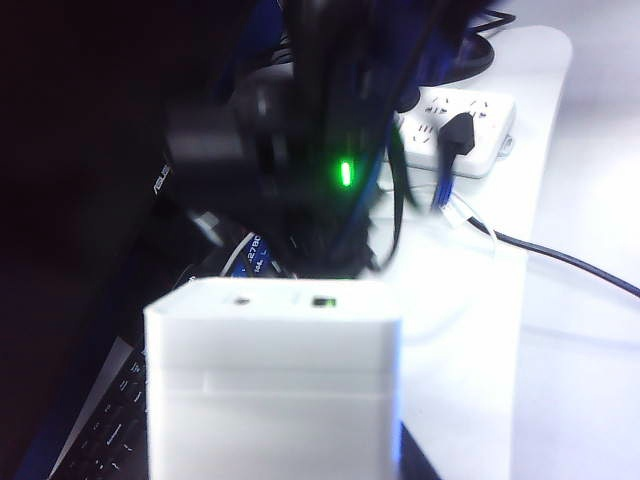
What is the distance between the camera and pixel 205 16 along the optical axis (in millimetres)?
453

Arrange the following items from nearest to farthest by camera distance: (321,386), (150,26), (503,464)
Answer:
(321,386), (503,464), (150,26)

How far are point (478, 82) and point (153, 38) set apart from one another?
0.35m

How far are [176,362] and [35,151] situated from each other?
31.2 cm

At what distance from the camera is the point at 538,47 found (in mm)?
519

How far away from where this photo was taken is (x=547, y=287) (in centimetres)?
43.7

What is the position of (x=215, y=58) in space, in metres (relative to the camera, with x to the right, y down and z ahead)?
(-0.117, -0.189, 0.471)

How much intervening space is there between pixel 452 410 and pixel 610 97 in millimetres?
393

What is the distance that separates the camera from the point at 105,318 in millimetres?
522

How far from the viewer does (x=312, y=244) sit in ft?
0.90

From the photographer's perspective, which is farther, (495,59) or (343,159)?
(495,59)

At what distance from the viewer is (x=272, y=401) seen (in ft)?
0.23

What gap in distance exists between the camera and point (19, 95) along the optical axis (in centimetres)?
29.9

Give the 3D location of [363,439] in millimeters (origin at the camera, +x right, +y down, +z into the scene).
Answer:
(5, 30, 69)

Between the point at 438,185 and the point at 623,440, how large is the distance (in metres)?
0.26

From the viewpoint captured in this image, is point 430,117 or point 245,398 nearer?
point 245,398

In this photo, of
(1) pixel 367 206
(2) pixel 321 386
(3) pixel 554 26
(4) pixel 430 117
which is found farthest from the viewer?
(3) pixel 554 26

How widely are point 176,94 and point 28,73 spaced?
0.455 feet

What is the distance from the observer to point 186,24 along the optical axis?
16.98 inches

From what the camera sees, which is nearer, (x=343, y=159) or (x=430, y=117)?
(x=343, y=159)

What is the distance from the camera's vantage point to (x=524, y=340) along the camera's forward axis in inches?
16.56

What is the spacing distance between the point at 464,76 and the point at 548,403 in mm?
359

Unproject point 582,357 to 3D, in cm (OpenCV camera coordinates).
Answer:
(22.1, 10.1, 39.7)
